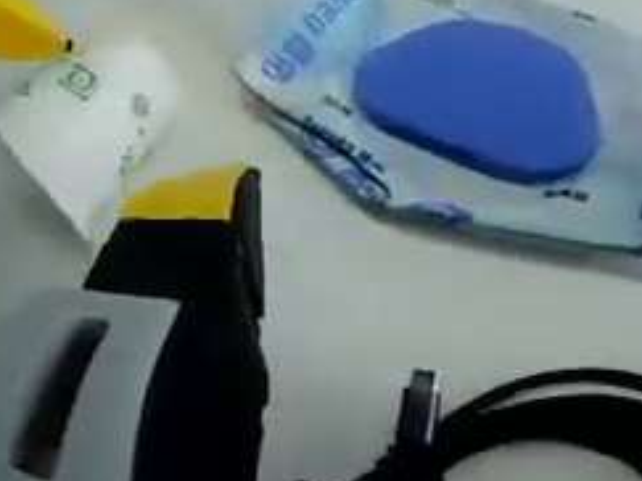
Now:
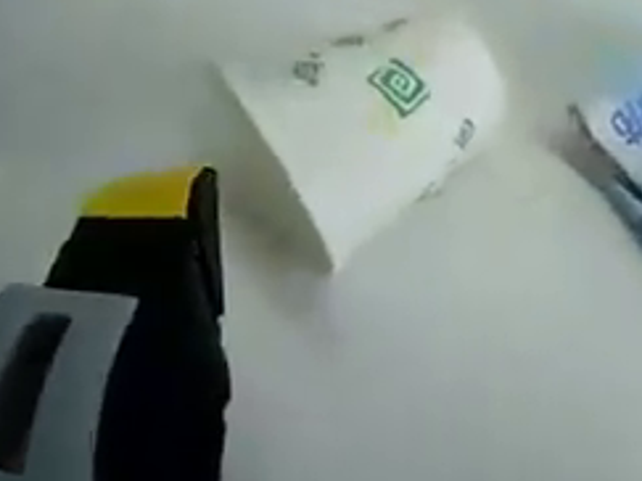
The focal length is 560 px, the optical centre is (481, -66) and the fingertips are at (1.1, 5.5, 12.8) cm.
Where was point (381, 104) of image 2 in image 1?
[70, 98]
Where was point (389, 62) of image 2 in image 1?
[71, 67]
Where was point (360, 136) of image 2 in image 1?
[57, 121]
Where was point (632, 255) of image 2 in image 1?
[300, 169]
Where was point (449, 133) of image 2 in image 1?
[124, 108]
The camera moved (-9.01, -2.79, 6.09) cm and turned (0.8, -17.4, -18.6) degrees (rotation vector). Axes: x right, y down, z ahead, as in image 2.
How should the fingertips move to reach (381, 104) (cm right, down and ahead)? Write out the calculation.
Same point in image 1: (70, 98)
Lens distortion: too large to triangulate
Depth by eye ≈ 15.1 cm
Right of the camera ≈ -2.8 cm
Down from the camera ≈ 4.8 cm
From the fingertips = (right, down, depth) - fingertips = (-2.8, 4.8, 15.1) - (1.1, 5.5, 12.8) = (-3.9, -0.7, 2.3) cm
Between the fingers? no
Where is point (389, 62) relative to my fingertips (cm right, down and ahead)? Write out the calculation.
Same point in image 1: (71, 67)
Lens distortion: too large to triangulate
Depth by eye ≈ 16.4 cm
Right of the camera ≈ -2.8 cm
Down from the camera ≈ 3.9 cm
From the fingertips = (right, down, depth) - fingertips = (-2.8, 3.9, 16.4) - (1.1, 5.5, 12.8) = (-3.9, -1.6, 3.6) cm
Between the fingers? no
